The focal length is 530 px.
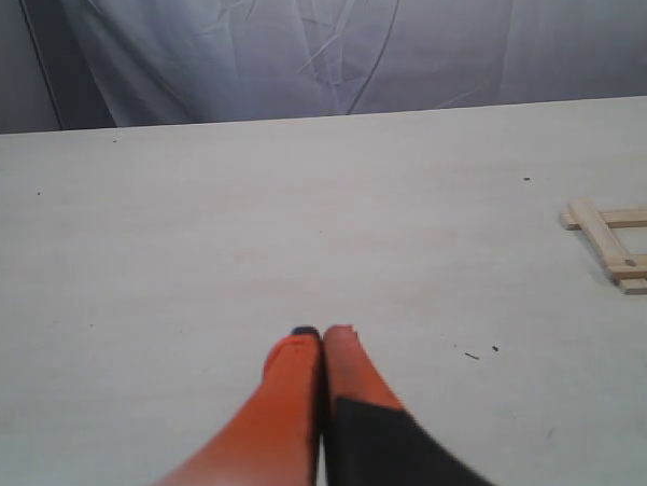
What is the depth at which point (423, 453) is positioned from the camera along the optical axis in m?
0.07

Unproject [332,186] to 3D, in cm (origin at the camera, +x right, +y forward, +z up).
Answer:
(0.9, 53.0, 5.6)

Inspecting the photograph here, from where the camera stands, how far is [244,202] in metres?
0.51

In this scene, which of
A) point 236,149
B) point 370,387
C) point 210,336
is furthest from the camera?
point 236,149

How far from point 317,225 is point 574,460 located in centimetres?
26.4

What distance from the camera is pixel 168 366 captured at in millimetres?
345

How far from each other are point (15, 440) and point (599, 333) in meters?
0.37

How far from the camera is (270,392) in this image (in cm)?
8.7

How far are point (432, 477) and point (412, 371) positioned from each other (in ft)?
0.93

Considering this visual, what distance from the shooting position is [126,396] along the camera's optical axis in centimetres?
32.8

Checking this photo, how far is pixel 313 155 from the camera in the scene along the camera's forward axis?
0.59 meters

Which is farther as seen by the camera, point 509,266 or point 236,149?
point 236,149

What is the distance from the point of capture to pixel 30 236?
467 mm

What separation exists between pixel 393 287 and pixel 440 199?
0.452 feet

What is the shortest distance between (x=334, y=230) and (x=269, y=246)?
6.0 centimetres

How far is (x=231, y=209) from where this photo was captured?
1.633ft

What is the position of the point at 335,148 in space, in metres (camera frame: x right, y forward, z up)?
(0.014, 0.603, 0.109)

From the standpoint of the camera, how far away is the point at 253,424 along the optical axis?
78mm

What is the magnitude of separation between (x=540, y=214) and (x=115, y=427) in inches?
14.99

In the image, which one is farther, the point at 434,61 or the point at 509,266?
the point at 434,61

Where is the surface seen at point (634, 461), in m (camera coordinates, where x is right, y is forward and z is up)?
(0.164, 0.289, -0.115)

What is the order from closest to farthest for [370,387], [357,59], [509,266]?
[370,387] < [509,266] < [357,59]

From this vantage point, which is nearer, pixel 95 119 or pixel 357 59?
pixel 357 59
